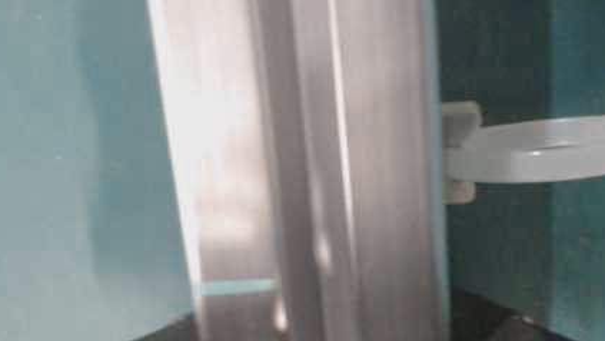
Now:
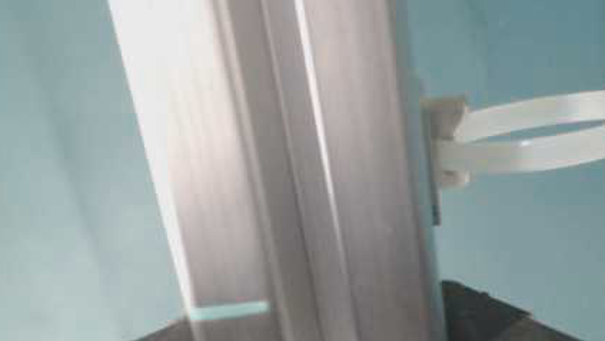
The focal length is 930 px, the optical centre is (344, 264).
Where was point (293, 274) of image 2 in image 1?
moved
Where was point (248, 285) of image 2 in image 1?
moved
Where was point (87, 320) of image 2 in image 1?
out of view
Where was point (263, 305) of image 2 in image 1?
moved
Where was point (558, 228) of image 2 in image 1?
out of view
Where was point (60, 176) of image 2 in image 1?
out of view
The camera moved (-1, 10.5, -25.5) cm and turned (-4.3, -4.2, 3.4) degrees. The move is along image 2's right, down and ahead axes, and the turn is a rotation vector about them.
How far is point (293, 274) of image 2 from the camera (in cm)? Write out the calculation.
In image 1: it moved, so can't triangulate
Depth by eye: about 11.4 cm
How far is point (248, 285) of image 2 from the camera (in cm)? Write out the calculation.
In image 1: it moved, so can't triangulate
Depth by eye: about 11.3 cm
